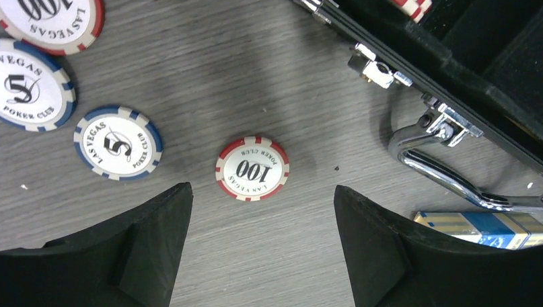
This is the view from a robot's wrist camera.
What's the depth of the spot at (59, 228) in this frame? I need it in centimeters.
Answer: 16.2
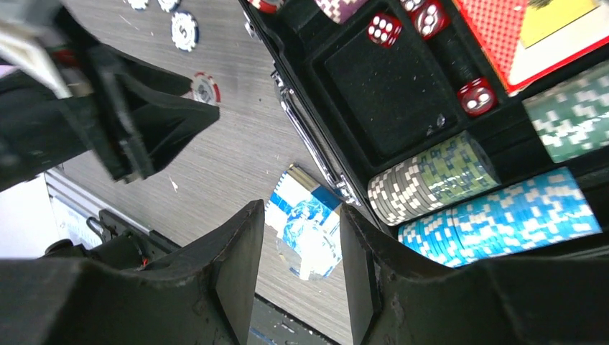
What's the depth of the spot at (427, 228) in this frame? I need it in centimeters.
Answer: 21.6
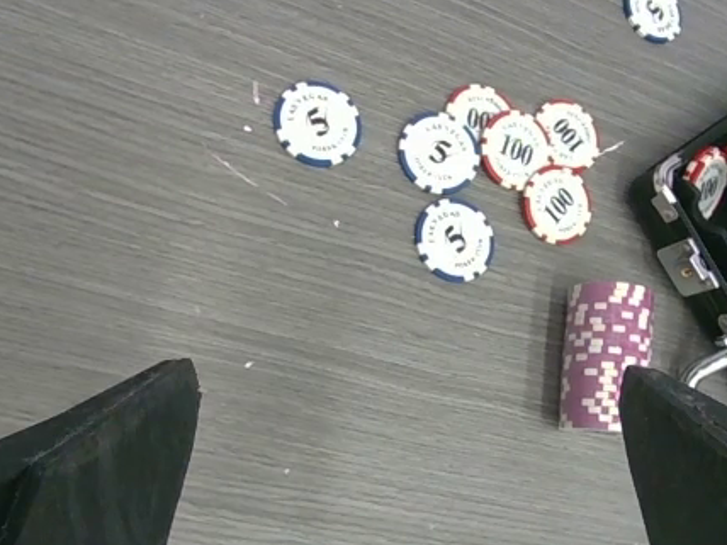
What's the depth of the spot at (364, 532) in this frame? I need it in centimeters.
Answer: 30.2
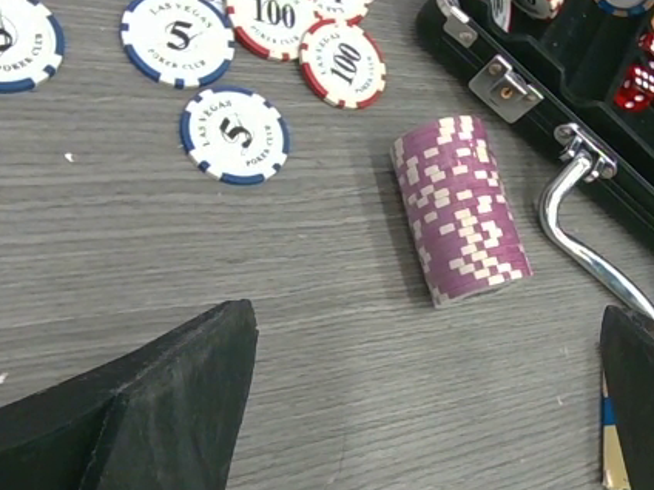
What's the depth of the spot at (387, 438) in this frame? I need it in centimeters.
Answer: 24.1
